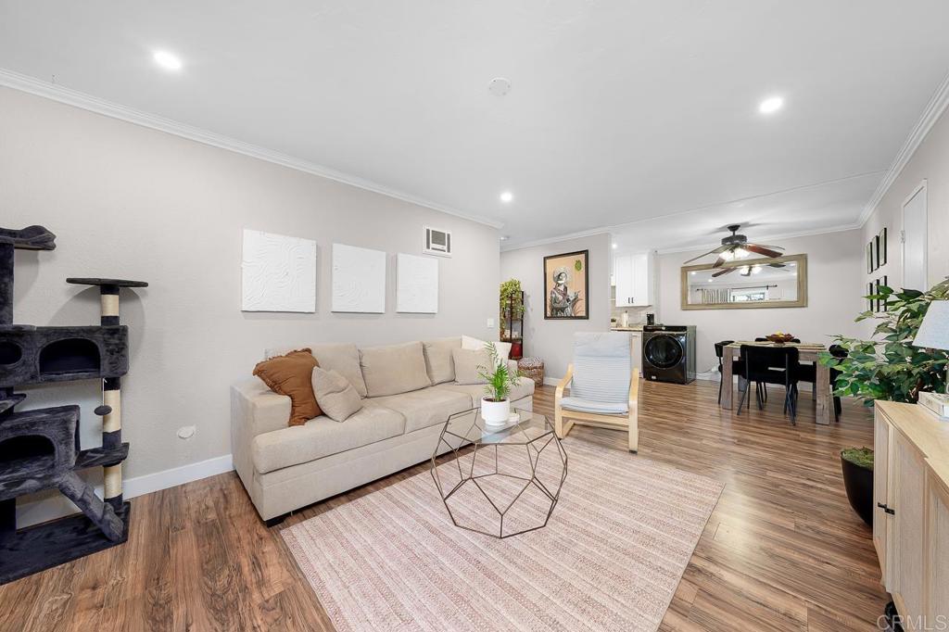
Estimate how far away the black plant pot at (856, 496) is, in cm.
189.0
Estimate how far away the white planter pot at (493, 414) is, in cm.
215.4
